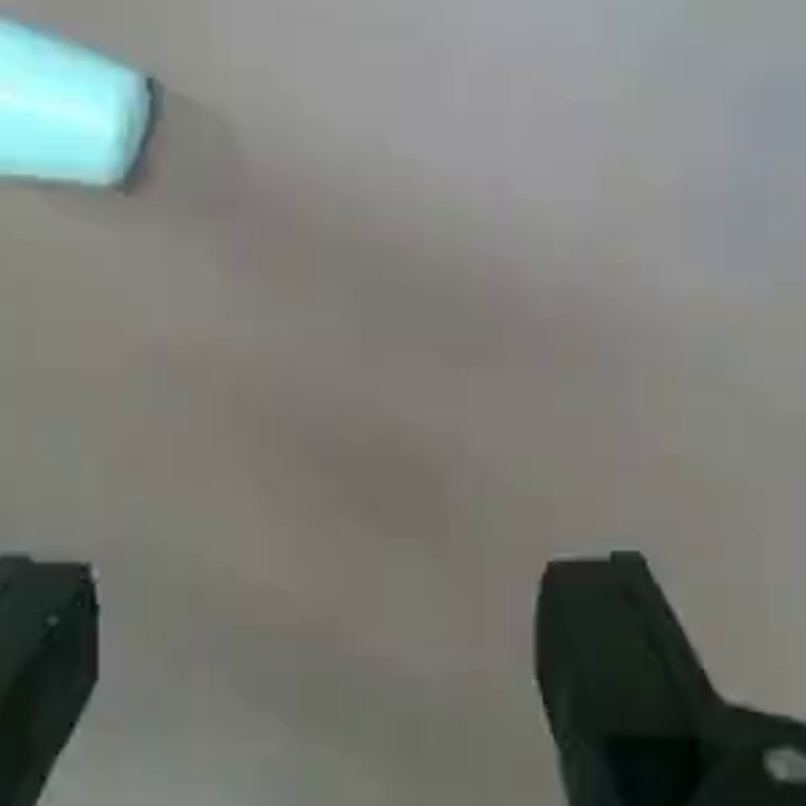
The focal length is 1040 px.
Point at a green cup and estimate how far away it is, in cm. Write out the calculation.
Location: (33, 100)
Edge pixels: (20, 180), (50, 32)
Apparent span = √((50 - 20)² + (180 - 32)²) = 151 px
Real span ≈ 6.8 cm
Distance from the camera = focal length × real span / apparent span = 1040 × 6.8 / 151 = 46.8 cm
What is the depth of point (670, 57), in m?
0.48
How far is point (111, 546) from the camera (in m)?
0.55
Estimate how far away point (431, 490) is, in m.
0.53
